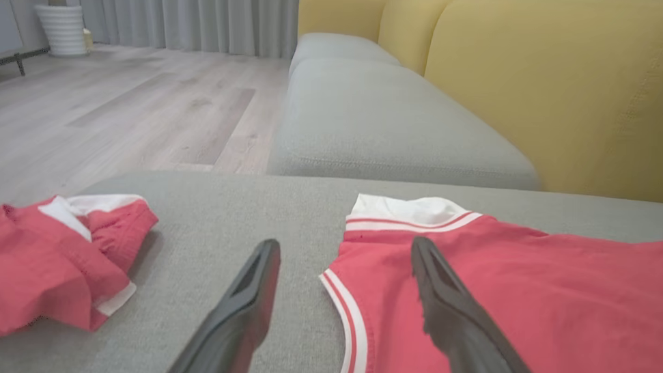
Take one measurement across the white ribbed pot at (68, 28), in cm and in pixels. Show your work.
Physical span: about 28.4 cm
Edge pixels: (45, 32), (83, 27)
Span in the image = sqrt((83 - 45)^2 + (32 - 27)^2) = 38 px
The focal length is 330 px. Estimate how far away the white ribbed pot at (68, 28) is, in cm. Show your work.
Distance = focal length * physical span / span in the image = 330 * 28.4 / 38 = 246.6 cm
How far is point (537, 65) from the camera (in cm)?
78.5
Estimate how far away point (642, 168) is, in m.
0.608
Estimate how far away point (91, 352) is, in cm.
21.5
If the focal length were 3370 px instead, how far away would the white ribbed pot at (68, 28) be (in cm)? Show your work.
Distance = focal length * physical span / span in the image = 3370 * 28.4 / 38 = 2518.6 cm
